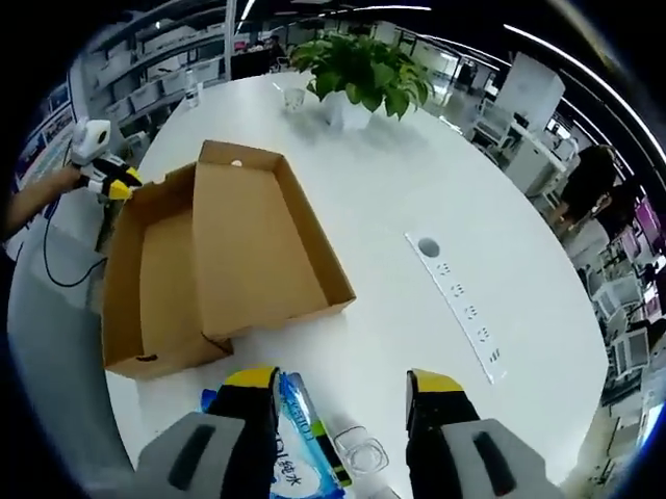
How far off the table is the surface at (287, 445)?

approximately 0.035 m

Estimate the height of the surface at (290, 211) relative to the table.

approximately 0.016 m

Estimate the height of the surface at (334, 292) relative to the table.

approximately 0.026 m

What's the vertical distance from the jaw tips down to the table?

approximately 0.132 m

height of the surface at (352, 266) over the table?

approximately 0.000 m

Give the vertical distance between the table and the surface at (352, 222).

approximately 0.000 m

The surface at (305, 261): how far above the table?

approximately 0.015 m

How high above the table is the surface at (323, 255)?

approximately 0.036 m

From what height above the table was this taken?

approximately 0.268 m

